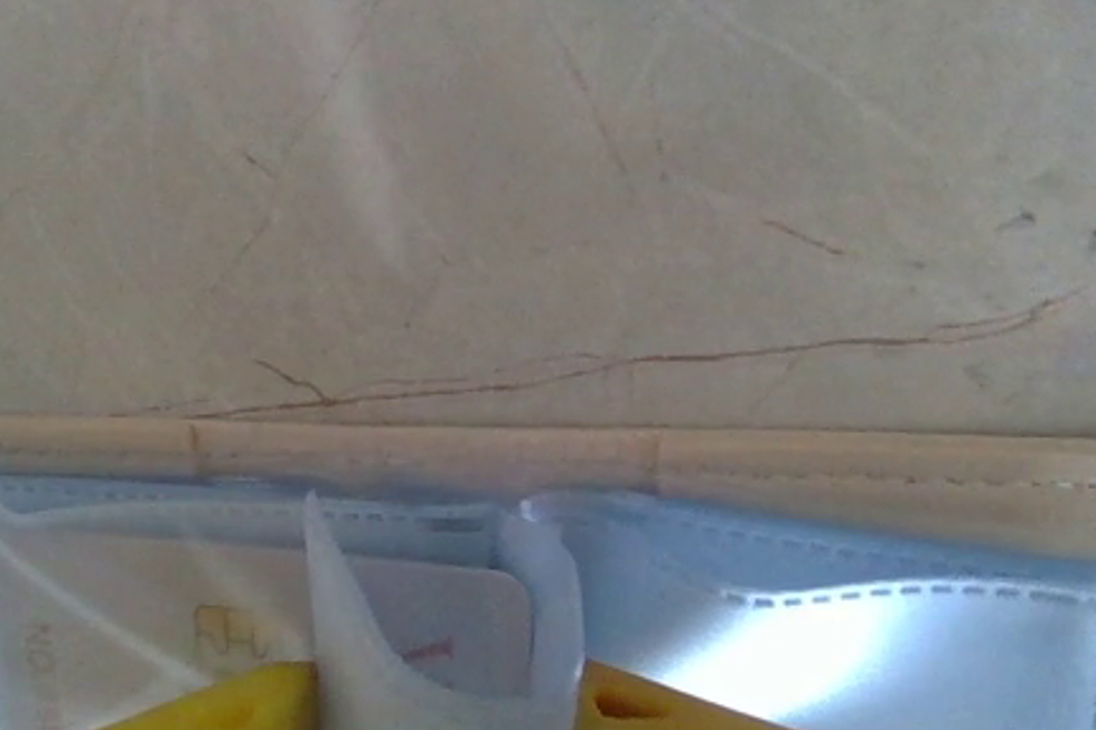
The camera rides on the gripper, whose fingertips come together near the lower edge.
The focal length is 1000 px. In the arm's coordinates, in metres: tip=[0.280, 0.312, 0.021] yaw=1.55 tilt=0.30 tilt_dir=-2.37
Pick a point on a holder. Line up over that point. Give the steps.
Holder: pixel (878, 632)
Spot straight below the gripper: (423, 716)
Gap right in the picture ≈ 0.039 m
Gap up in the picture ≈ 0.012 m
Picture right, in the arm's axes = (cos(yaw), sin(yaw)) = (cos(1.55), sin(1.55)) = (0.021, 1.000)
Picture up, in the arm's axes = (-sin(yaw), cos(yaw)) = (-1.000, 0.021)
Move = gap right × picture right + gap up × picture up = 0.039 × (0.021, 1.000) + 0.012 × (-1.000, 0.021) = (-0.011, 0.039) m
New position = tip + move = (0.280, 0.312) + (-0.011, 0.039) = (0.269, 0.351) m
Distance to move = √((-0.011)² + 0.039²) = 0.041 m
Lined up before the move (within 0.02 m)? 0.041 ≥ 0.02, so no
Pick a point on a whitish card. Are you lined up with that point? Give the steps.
Whitish card: pixel (458, 619)
Spot straight below the gripper: (423, 716)
Gap right in the picture ≈ 0.004 m
Gap up in the picture ≈ 0.010 m
Picture right, in the arm's axes = (cos(yaw), sin(yaw)) = (cos(1.55), sin(1.55)) = (0.021, 1.000)
Picture up, in the arm's axes = (-sin(yaw), cos(yaw)) = (-1.000, 0.021)
Move = gap right × picture right + gap up × picture up = 0.004 × (0.021, 1.000) + 0.010 × (-1.000, 0.021) = (-0.010, 0.004) m
New position = tip + move = (0.280, 0.312) + (-0.010, 0.004) = (0.270, 0.316) m
Distance to move = √((-0.010)² + 0.004²) = 0.011 m
Lined up (within 0.02 m)? 0.011 < 0.02, so yes
